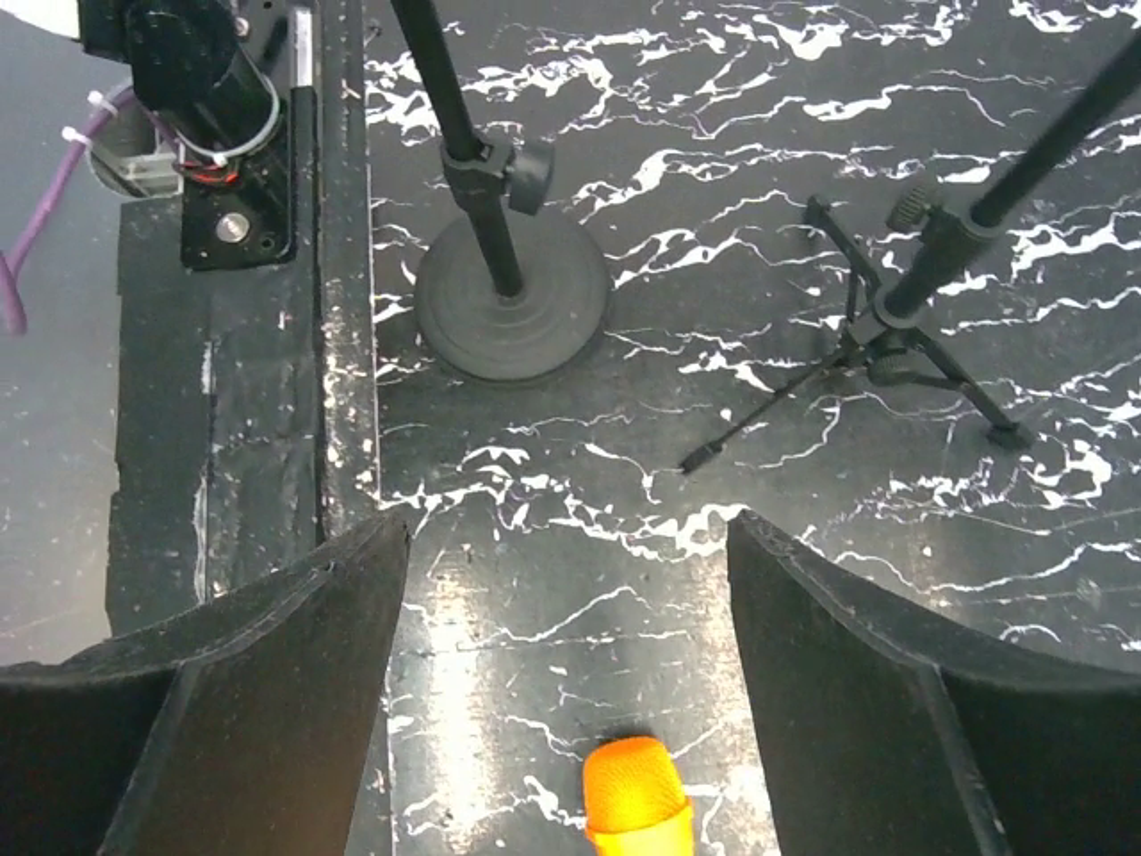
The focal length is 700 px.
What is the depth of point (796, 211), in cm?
41.5
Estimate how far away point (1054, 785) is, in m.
0.05
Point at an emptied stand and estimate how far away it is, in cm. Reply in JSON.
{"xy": [881, 339], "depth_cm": 31.0}
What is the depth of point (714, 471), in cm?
38.0
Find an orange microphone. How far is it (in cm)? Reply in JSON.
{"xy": [639, 812], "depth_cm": 30.1}
